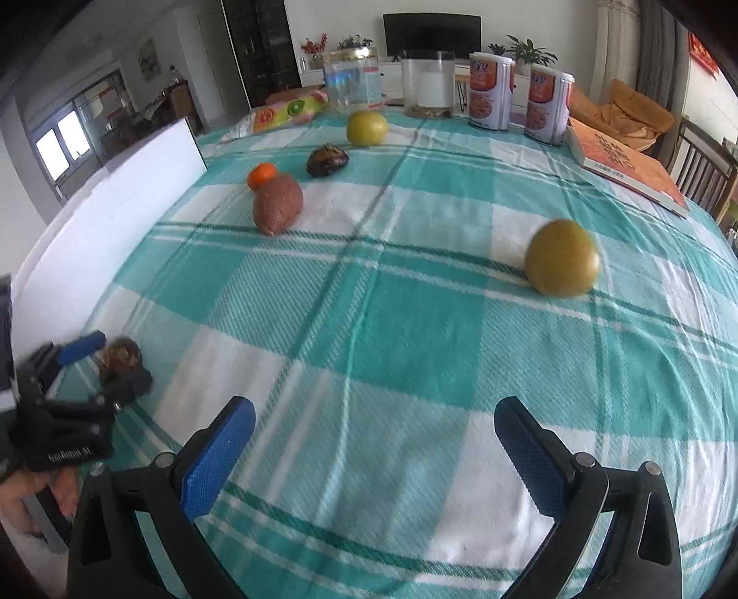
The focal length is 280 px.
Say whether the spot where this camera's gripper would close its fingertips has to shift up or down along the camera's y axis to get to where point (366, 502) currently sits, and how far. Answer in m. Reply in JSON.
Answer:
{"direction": "down", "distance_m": 0.045}

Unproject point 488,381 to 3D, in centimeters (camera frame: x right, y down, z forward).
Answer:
(5.8, 3.2, 13.2)

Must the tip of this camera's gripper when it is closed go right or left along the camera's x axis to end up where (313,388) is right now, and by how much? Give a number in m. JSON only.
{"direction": "left", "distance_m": 0.031}

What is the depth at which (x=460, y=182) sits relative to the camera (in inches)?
9.16

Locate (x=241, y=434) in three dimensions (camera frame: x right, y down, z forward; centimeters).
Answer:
(-4.9, 4.4, 9.2)

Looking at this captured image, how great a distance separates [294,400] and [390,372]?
0.167 feet

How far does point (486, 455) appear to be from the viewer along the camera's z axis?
0.111 meters

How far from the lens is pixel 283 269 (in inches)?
7.39

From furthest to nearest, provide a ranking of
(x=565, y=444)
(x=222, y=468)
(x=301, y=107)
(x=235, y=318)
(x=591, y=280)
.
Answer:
(x=301, y=107)
(x=235, y=318)
(x=591, y=280)
(x=565, y=444)
(x=222, y=468)

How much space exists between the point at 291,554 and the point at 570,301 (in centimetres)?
21.1

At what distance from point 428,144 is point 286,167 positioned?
170 millimetres

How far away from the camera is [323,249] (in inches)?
7.71

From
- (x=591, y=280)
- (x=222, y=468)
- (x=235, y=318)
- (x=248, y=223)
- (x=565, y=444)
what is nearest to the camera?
(x=222, y=468)

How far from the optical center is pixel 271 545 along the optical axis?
9.3cm

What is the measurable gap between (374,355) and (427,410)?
40 mm

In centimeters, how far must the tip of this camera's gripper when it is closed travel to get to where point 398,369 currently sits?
1.9

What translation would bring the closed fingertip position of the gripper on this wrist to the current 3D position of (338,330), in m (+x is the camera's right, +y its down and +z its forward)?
(-0.020, -0.029, 0.027)

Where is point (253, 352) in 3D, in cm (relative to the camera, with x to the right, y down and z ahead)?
(-7.0, 2.0, 15.4)

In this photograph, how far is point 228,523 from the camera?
0.324ft

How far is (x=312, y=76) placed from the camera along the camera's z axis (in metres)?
2.034

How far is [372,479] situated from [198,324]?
0.151m

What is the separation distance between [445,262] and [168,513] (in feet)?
0.604

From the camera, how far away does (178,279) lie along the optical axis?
0.661 feet

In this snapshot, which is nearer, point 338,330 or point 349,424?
point 349,424

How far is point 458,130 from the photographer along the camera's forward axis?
31.4cm

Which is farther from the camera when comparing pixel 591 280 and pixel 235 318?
pixel 235 318

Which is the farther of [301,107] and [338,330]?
[301,107]
